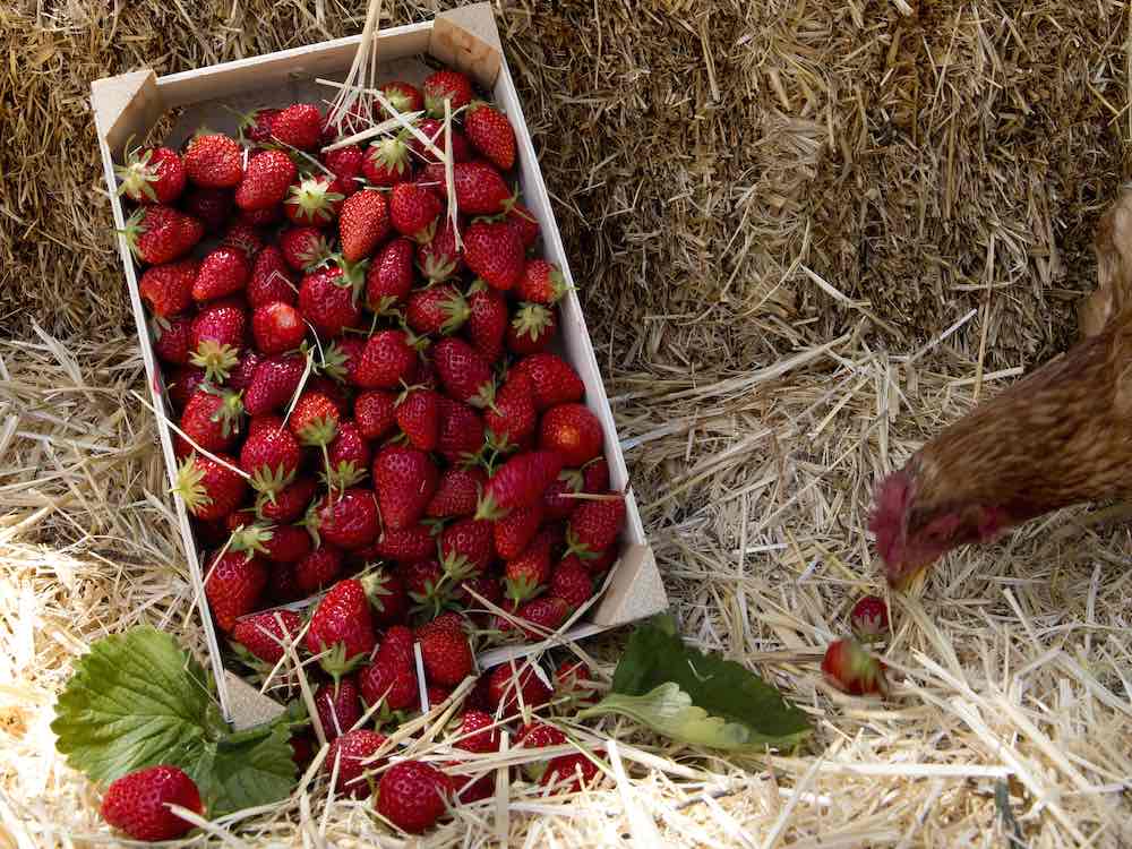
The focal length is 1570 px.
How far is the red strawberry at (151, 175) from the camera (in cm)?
85.8
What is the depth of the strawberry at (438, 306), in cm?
86.0
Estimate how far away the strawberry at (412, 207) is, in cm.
85.3
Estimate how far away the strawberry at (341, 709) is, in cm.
84.5
